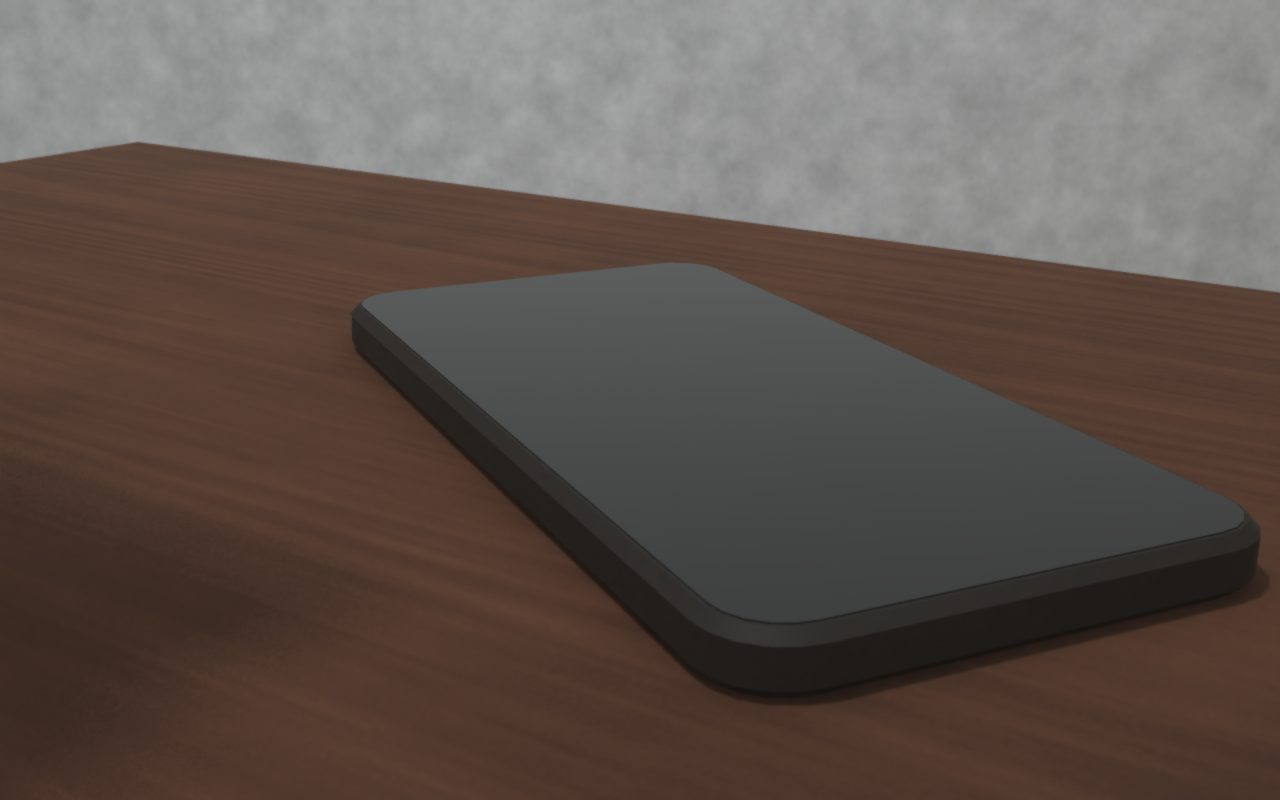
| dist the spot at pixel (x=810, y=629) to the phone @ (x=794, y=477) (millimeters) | 41 |
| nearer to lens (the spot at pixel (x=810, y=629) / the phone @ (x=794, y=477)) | spot at pixel (x=810, y=629) |
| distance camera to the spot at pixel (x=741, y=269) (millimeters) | 338 |
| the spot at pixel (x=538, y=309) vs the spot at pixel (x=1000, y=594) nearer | spot at pixel (x=1000, y=594) |
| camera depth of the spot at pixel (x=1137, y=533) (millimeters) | 177 |
